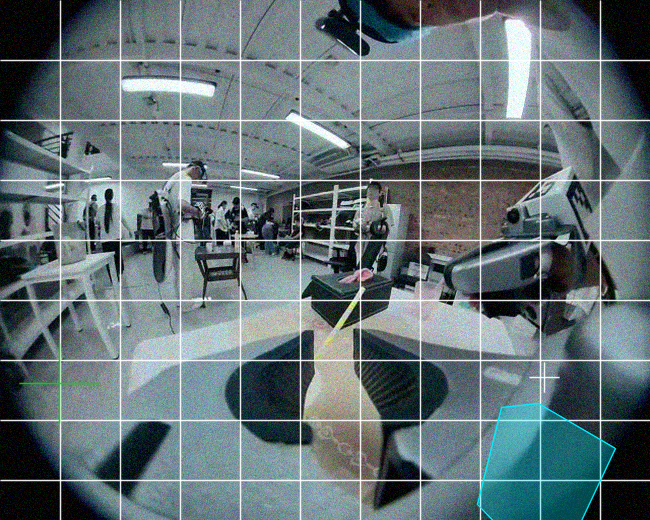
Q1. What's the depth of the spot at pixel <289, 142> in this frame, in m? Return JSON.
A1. {"answer_m": 2.95}

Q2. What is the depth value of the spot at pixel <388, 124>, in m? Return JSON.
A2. {"answer_m": 2.03}

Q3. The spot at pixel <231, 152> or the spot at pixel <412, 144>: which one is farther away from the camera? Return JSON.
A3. {"answer": "spot at pixel <231, 152>"}

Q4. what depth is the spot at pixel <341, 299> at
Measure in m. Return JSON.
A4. {"answer_m": 0.32}

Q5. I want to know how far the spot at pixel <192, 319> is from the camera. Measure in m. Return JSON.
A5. {"answer_m": 1.20}

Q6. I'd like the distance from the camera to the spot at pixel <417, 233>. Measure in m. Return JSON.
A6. {"answer_m": 2.79}

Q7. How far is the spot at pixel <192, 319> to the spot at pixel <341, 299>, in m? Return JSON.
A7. {"answer_m": 1.77}

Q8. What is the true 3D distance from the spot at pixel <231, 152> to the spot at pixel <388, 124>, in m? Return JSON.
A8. {"answer_m": 3.82}

